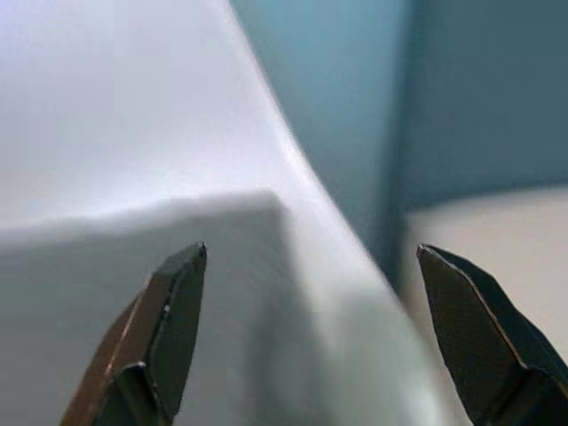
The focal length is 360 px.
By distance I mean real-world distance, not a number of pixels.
### The spot at (x=285, y=343) and the spot at (x=248, y=70): distance? A rough figure will do. Tell me briefly.
The distance is about 23 cm.

### The spot at (x=172, y=402) and the spot at (x=528, y=361): distance? A rough figure will do. Tell me briefly.
The distance is about 7 cm.

### The spot at (x=250, y=118) and the spot at (x=197, y=75): distance? A rough figure will do. Tell me briefly.
The distance is about 6 cm.

### What depth would a depth sensor at the camera report for the spot at (x=172, y=402)? A rough figure will do. Tell me briefly.
I'd estimate 8 cm.

